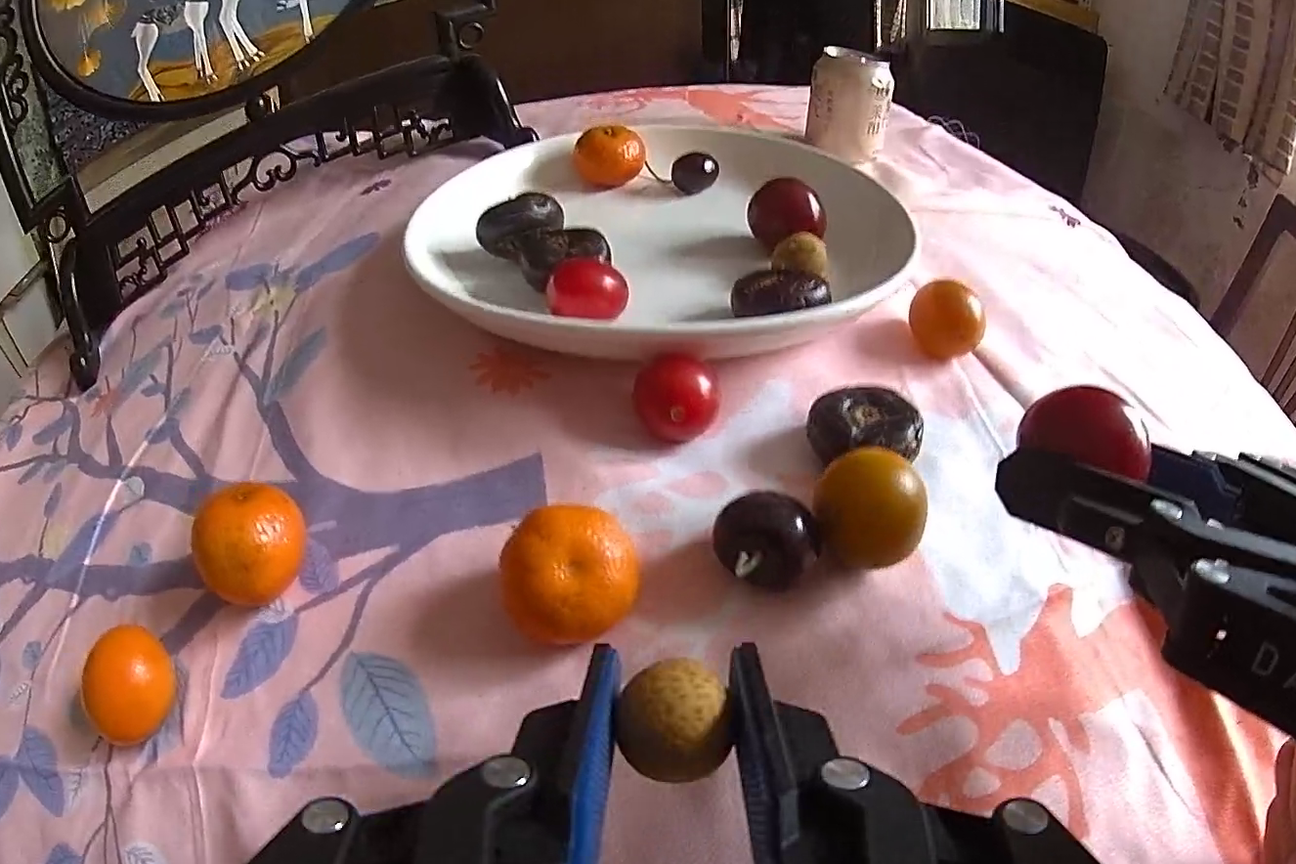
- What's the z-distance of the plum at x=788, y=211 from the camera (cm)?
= 26.1
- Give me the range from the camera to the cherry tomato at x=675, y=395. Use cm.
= 19.8
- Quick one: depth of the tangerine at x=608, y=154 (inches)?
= 12.5
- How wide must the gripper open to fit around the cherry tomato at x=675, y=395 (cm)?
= 2.9
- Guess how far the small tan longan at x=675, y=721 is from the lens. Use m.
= 0.099
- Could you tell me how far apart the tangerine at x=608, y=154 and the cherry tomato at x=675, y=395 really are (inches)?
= 8.5
